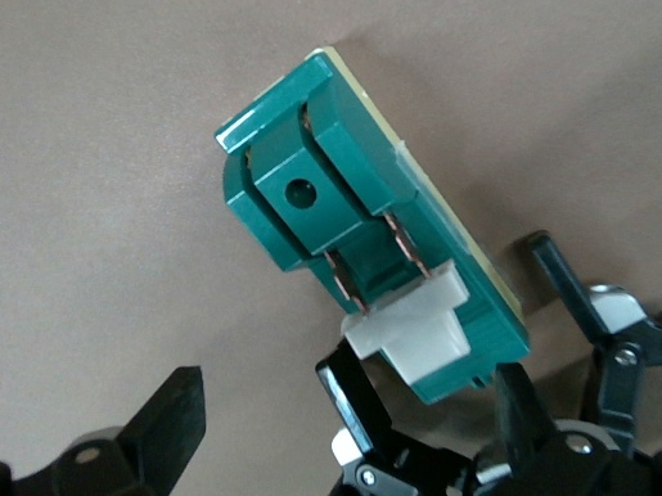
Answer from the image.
Which one is the hand closer to, the switch or the white lever? white lever
